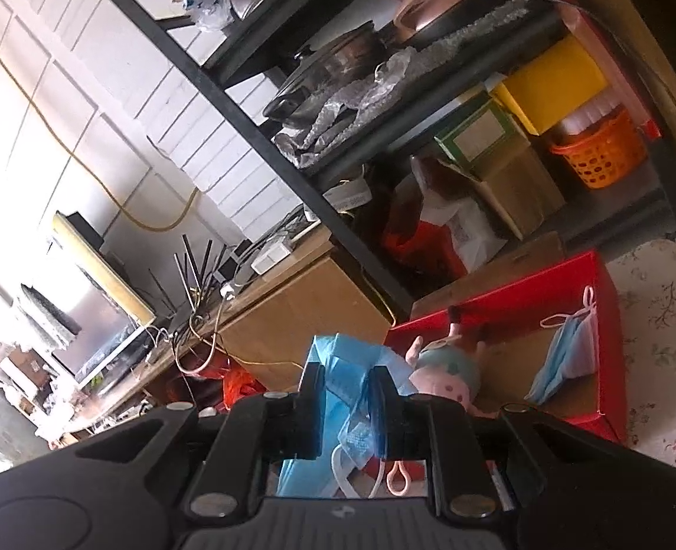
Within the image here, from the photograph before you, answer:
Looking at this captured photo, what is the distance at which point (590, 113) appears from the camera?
66.3cm

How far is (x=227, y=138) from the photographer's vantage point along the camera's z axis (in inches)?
42.69

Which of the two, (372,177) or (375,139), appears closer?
(375,139)

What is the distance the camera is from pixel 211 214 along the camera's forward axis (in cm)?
130.7

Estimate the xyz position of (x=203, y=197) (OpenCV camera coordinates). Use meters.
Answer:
(-0.407, -0.236, 1.283)

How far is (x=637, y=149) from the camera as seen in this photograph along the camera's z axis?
666 mm

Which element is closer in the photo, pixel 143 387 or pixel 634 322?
pixel 634 322

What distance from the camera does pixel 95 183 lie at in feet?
4.26

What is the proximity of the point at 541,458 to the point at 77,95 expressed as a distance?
1.51m

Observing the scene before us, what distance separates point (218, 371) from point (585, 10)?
1.11 metres

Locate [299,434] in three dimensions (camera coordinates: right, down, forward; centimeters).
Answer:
(-0.8, 3.4, 9.1)

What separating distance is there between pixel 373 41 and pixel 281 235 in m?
0.48

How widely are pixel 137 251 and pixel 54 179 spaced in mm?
439

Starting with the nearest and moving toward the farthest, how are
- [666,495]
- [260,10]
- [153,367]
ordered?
1. [666,495]
2. [260,10]
3. [153,367]

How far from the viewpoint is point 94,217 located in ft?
4.50

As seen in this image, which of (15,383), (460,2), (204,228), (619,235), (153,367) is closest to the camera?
(460,2)

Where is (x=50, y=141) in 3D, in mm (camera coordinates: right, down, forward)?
(-1002, -462, 1245)

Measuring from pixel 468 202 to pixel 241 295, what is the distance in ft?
1.80

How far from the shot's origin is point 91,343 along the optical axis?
5.171 ft

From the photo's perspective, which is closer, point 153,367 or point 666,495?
point 666,495

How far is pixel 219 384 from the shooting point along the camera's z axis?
3.824 feet

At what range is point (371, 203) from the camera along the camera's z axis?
2.957 ft

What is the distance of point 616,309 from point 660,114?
41.7cm
